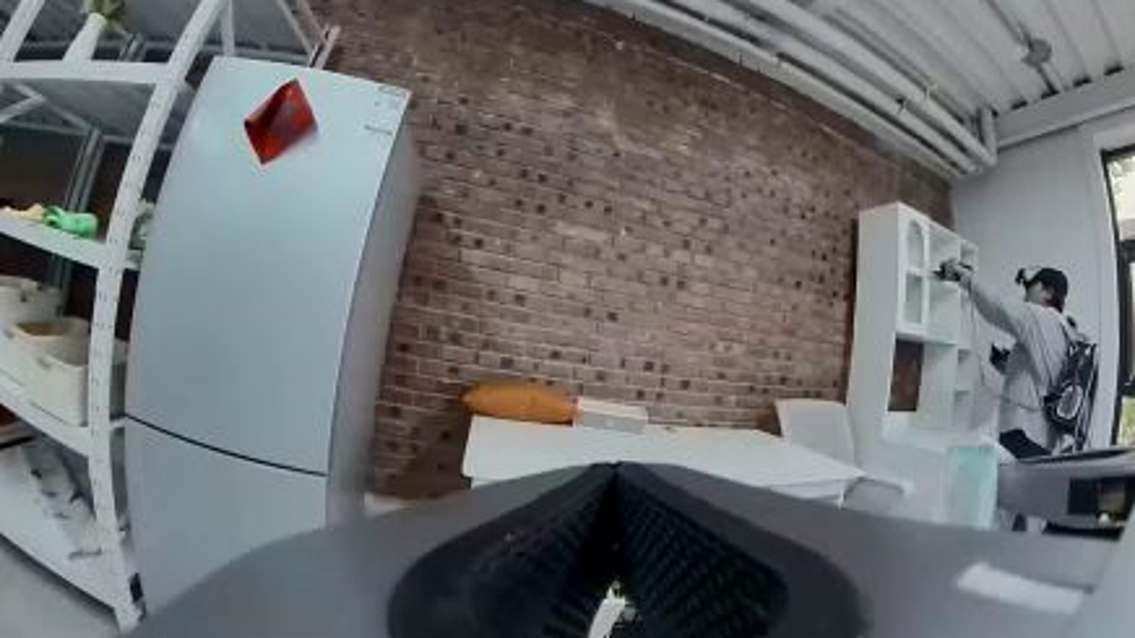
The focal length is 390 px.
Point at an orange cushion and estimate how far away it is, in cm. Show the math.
Position in the image: (534, 404)
Edge pixels: (465, 396), (573, 407)
Span in the image = sqrt((573 - 465)^2 + (407 - 396)^2) = 109 px
Physical span ≈ 35.4 cm
Distance from the camera = focal length * physical span / span in the image = 390 * 35.4 / 109 = 126.7 cm
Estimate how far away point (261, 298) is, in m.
0.635
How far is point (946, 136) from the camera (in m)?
2.213
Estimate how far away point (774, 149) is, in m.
1.955
